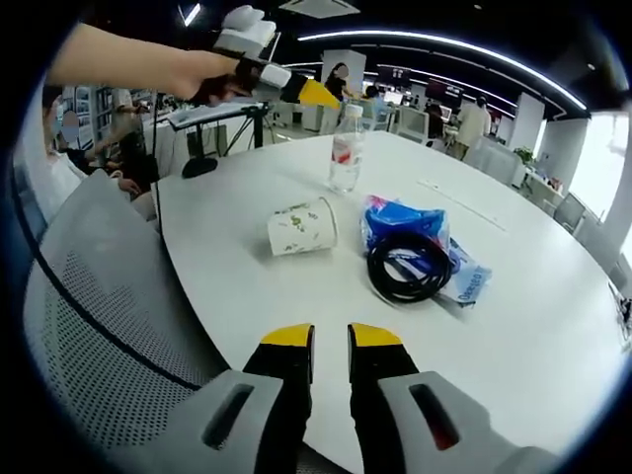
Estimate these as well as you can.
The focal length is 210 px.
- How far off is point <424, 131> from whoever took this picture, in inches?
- 86.7 in.
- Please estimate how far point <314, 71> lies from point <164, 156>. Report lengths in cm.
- 474.6 cm.
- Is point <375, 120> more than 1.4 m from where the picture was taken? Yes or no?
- Yes.
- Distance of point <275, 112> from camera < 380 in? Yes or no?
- Yes.
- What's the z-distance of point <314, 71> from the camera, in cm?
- 427.5 cm.
